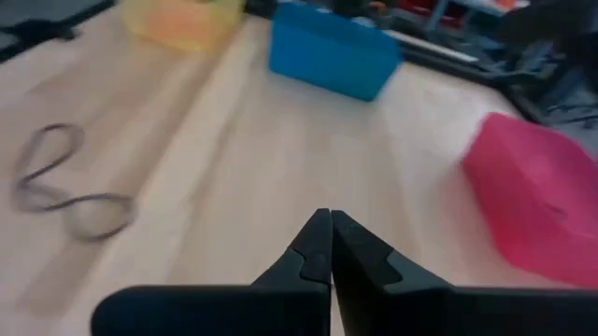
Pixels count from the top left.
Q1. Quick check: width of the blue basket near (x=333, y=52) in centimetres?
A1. 17.0 centimetres

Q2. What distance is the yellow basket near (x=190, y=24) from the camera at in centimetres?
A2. 38.6 centimetres

